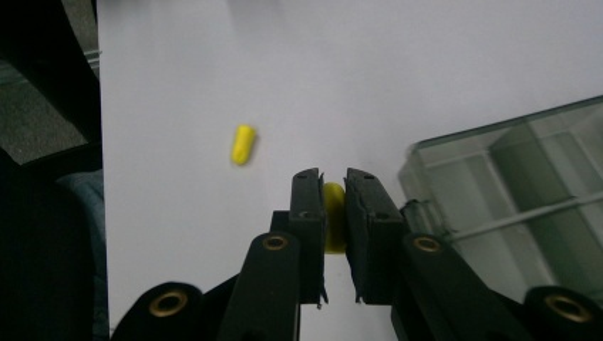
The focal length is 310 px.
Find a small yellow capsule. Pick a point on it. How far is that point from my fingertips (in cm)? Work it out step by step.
Where the fingertips would meet: pixel (325, 188), depth ~ 11.2 cm
Small yellow capsule: pixel (245, 131), depth ~ 20.2 cm
Forward = object depth - fingertip depth = 20.2 - 11.2 = 9.0 cm
Right of the fingertips ~ -4.5 cm
Down from the fingertips ~ -3.2 cm
Straight-line distance = sqrt(forward**2 + right**2 + down**2) = sqrt(9.0**2 + (-4.5)**2 + (-3.2)**2) = 10.6 cm
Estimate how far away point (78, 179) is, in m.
0.306
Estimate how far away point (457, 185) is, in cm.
19.4
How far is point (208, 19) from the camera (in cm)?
25.5
